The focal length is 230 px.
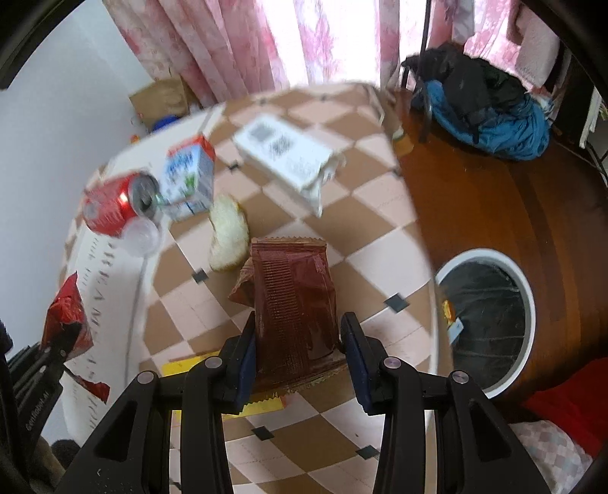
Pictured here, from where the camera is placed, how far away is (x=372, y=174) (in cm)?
19.3

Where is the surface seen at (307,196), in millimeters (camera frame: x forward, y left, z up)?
(173, -4, 46)

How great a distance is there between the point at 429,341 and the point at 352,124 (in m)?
0.22

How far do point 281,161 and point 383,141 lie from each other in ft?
0.36

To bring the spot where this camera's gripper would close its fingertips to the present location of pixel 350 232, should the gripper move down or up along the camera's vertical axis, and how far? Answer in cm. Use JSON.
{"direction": "up", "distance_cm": 5.6}

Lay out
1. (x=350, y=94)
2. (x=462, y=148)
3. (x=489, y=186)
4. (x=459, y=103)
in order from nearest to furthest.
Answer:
(x=350, y=94), (x=459, y=103), (x=489, y=186), (x=462, y=148)

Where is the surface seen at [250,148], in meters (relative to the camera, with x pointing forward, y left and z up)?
(0.187, 0.045, 0.096)

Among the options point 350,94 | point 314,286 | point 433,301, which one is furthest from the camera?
point 350,94

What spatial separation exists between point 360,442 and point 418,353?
0.08 m

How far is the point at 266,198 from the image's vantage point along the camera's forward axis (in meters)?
0.20

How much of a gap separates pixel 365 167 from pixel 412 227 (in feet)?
0.23

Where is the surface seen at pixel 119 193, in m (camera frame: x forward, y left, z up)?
(0.182, 0.189, 0.066)

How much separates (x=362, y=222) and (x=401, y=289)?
0.06 meters

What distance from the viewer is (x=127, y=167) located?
0.29 meters

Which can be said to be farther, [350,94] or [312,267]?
[350,94]

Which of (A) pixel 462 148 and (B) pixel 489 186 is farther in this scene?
(A) pixel 462 148

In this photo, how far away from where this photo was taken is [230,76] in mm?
588

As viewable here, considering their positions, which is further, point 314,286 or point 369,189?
point 369,189

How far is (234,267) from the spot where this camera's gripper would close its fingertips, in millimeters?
82

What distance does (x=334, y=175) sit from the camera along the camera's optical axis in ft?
0.64

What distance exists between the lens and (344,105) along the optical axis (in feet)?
0.76

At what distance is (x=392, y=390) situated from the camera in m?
0.07

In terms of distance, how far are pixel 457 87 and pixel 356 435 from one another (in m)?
0.88

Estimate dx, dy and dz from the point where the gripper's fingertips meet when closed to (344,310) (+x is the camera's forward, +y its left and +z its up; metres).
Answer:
(0.032, -0.029, -0.001)

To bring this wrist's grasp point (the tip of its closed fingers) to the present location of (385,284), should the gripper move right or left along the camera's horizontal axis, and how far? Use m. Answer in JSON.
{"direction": "right", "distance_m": 0.059}

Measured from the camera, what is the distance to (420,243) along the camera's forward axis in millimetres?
169

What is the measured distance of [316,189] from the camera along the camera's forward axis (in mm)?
177
